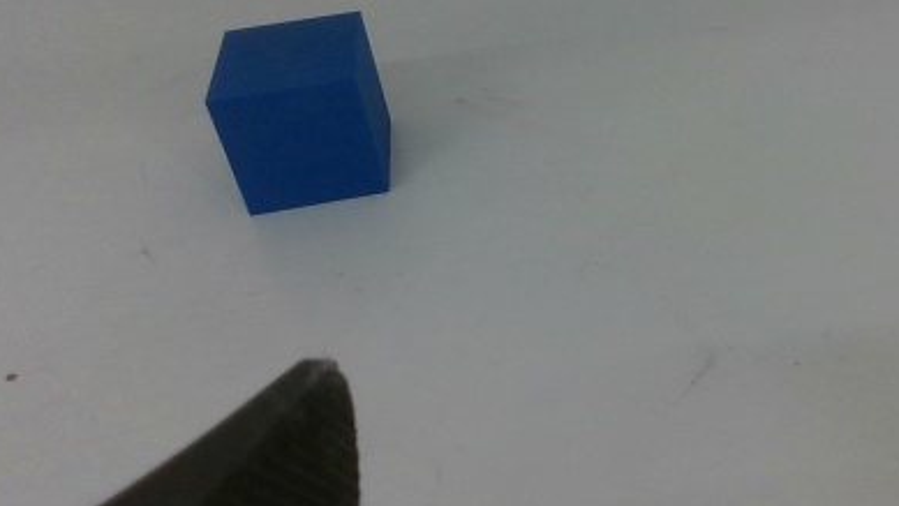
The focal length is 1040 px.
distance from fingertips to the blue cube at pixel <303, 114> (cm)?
27.2 centimeters.

